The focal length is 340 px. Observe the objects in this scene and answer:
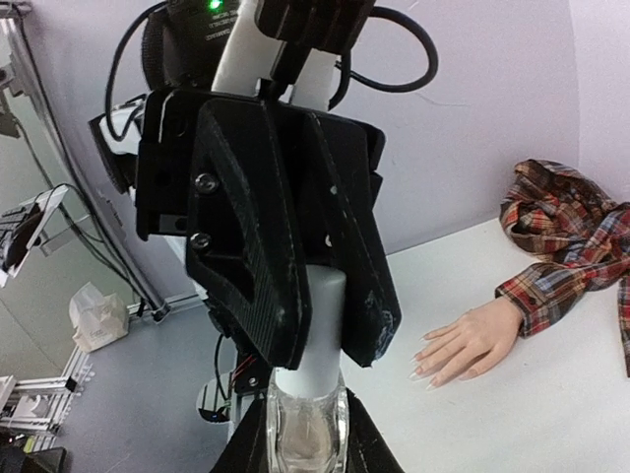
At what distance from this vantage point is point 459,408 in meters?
0.365

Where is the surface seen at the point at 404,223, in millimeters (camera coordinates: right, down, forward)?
(196, -28, 674)

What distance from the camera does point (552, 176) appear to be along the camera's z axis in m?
0.542

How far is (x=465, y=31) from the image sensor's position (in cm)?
48.9

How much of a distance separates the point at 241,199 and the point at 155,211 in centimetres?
6.6

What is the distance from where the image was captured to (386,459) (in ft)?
0.200

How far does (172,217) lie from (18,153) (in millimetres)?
744

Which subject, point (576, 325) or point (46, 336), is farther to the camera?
point (46, 336)

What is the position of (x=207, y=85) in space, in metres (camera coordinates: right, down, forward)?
(-0.054, -0.081, 0.164)

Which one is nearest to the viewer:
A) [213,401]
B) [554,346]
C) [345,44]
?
[345,44]

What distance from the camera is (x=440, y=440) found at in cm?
33.9

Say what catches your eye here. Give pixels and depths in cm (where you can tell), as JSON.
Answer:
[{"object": "plaid sleeve", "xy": [571, 232], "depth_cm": 47.3}, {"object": "small clear bottle", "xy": [304, 434]}]

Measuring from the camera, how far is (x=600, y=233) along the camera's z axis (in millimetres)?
426

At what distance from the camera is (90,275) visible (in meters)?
0.710

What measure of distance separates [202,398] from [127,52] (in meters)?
0.598

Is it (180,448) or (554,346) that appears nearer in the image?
(554,346)

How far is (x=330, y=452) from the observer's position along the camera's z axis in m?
0.070

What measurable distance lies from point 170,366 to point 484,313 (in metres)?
0.546
